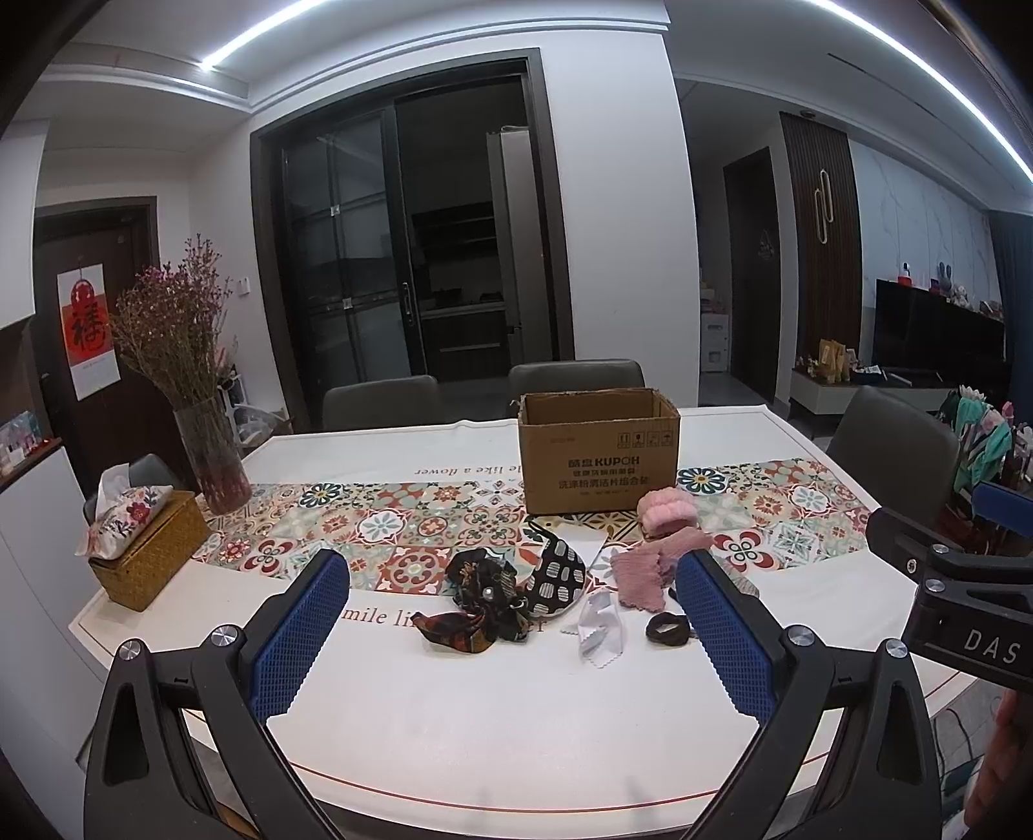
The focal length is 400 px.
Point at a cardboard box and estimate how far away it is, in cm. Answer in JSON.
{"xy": [593, 450], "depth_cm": 54.8}
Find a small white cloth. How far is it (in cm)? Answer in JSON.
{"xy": [600, 631], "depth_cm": 37.5}
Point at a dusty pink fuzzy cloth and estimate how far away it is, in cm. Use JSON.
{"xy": [644, 570], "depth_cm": 44.2}
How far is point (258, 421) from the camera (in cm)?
185.1
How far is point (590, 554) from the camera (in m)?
0.51
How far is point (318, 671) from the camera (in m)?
0.36
